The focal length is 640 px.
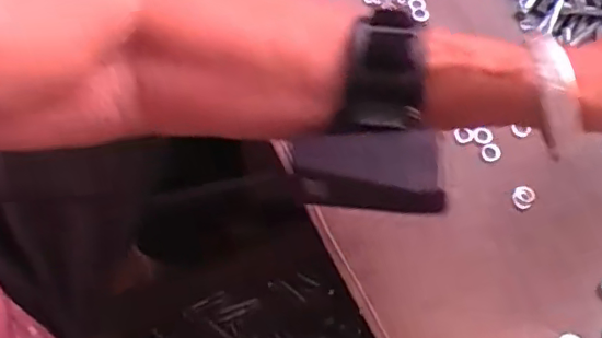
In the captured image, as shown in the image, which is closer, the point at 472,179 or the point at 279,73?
the point at 279,73

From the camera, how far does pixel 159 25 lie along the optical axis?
0.275 m

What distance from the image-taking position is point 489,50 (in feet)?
0.922

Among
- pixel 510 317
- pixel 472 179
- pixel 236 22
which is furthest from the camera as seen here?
pixel 472 179

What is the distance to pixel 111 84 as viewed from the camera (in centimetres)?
28.6

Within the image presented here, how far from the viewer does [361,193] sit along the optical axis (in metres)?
0.282

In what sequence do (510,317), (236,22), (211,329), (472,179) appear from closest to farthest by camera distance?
(236,22) → (510,317) → (472,179) → (211,329)

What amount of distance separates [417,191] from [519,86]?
6.7cm

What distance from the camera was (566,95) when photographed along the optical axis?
0.899 ft

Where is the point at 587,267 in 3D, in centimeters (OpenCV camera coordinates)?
(16.9, 5.8, 37.4)

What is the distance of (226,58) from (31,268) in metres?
0.247

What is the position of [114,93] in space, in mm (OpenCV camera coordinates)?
(-83, -34, 289)

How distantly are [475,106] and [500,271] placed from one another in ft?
0.427

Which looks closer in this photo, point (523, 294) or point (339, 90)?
point (339, 90)

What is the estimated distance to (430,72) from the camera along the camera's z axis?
0.926 feet

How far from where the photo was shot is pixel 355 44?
28.4 cm

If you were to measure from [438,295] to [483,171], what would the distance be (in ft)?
0.288

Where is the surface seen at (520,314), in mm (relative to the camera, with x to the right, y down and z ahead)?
(125, 82, 364)

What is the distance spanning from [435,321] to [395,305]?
2.4cm

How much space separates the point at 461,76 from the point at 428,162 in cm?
4.4

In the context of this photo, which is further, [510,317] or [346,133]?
[510,317]

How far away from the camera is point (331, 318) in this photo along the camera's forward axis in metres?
0.748

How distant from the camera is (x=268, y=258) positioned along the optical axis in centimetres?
77.8
